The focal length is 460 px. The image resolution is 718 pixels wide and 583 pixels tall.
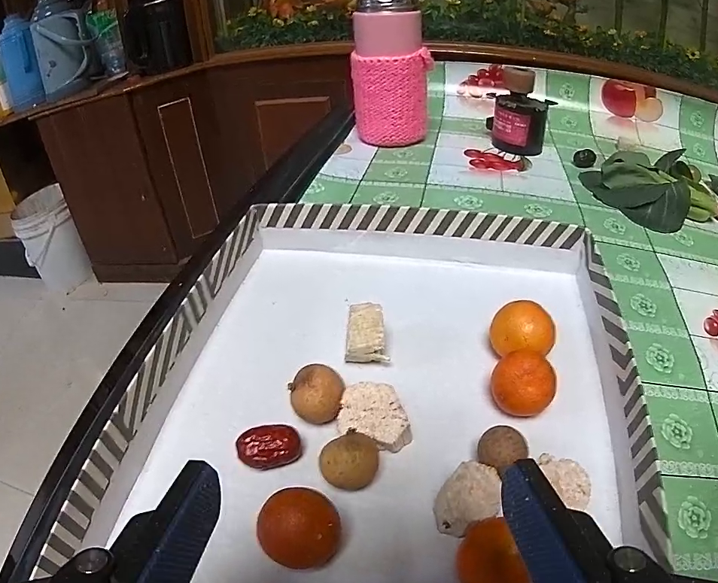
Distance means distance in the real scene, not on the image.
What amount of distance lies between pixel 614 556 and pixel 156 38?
147.9 cm

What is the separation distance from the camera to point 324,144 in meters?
0.47

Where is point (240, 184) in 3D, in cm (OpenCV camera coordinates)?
(-39.3, -36.2, 149.1)

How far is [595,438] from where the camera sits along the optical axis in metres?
0.19

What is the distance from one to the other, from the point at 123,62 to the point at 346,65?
28.38 inches

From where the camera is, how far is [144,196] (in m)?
1.37

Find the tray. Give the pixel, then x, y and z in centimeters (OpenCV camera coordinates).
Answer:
[421, 225], at (3.9, -4.3, 29.3)

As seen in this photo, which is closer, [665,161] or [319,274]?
[319,274]

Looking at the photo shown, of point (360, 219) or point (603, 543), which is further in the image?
point (360, 219)

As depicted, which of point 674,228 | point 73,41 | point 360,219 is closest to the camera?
point 360,219

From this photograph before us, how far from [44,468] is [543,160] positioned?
4.424 feet

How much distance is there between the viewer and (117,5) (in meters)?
1.11

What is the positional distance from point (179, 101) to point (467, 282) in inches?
50.25

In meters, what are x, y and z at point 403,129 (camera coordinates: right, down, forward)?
(0.046, -0.169, 0.461)

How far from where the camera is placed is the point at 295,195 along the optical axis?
0.39m

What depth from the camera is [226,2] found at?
3.870 feet

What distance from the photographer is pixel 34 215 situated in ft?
4.75

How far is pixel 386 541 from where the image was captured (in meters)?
0.16
